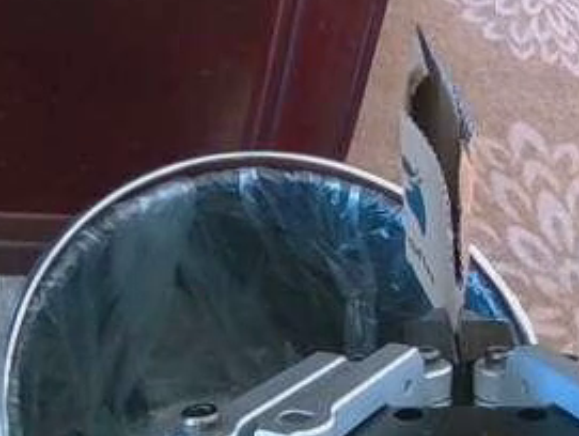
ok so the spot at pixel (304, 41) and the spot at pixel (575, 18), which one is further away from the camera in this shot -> The spot at pixel (575, 18).
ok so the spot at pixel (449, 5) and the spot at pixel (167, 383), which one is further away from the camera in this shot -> The spot at pixel (449, 5).
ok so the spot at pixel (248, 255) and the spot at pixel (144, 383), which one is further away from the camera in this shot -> The spot at pixel (144, 383).
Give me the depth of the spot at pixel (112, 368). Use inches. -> About 18.7 inches.
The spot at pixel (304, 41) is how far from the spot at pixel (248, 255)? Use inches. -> About 6.1 inches.
